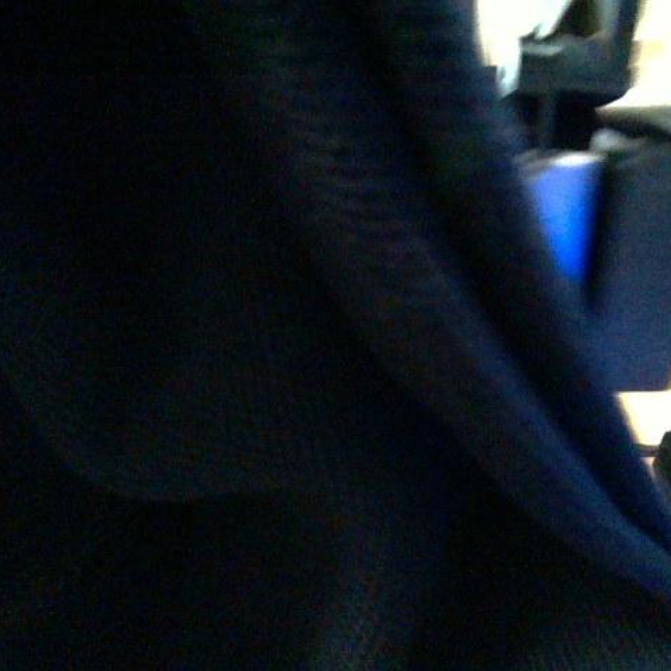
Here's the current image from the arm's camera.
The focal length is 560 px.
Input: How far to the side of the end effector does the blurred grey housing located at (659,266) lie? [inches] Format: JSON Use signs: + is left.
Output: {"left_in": -1.3}
